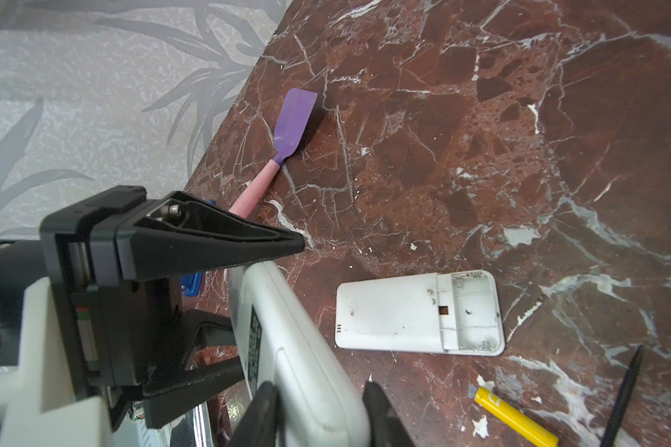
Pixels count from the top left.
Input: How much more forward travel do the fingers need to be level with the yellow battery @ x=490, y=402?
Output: 59mm
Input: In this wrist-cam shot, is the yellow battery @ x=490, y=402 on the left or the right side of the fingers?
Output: right
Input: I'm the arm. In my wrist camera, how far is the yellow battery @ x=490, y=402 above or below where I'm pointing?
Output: 91mm down
